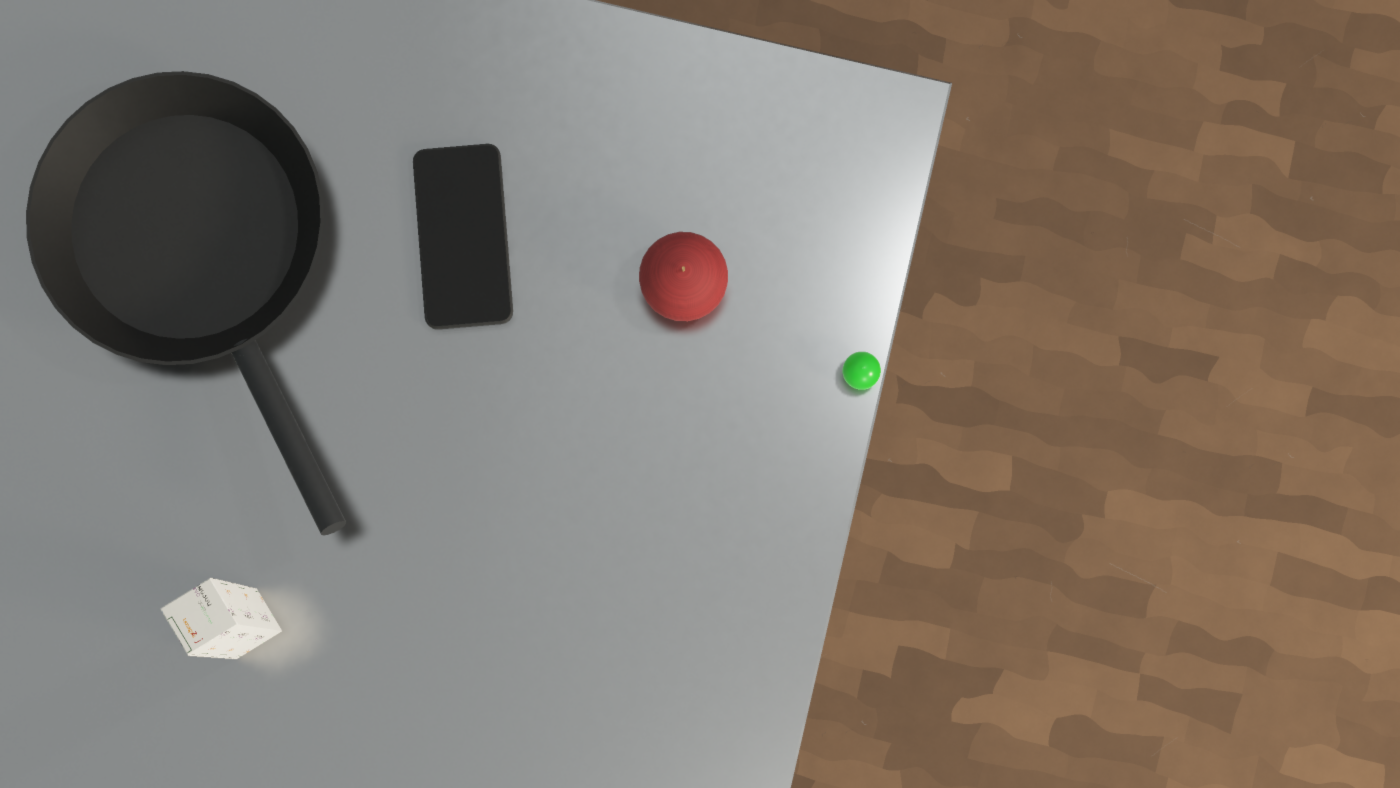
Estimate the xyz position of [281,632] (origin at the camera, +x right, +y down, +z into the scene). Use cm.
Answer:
(-33.8, 19.3, 212.8)

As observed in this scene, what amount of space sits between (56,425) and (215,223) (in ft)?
0.685

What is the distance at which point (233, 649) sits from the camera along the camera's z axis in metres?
2.050

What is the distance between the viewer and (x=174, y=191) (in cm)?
216.4

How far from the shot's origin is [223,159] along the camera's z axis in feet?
7.111

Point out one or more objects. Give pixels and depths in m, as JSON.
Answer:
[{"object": "ball", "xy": [861, 370], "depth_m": 2.123}, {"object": "box", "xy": [220, 619], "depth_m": 1.921}]

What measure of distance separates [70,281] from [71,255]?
0.084 ft

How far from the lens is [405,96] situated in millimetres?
2178

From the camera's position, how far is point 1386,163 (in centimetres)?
285.0

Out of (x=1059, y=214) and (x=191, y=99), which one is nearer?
(x=191, y=99)

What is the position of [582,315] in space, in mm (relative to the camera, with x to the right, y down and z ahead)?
(-96, -64, 2158)

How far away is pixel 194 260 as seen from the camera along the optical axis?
2158 mm

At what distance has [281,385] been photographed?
7.056 ft

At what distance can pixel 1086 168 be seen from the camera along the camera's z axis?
9.345ft

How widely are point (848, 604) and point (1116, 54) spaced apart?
2.180ft

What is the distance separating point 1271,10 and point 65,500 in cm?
144.1

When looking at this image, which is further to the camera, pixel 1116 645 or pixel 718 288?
pixel 1116 645
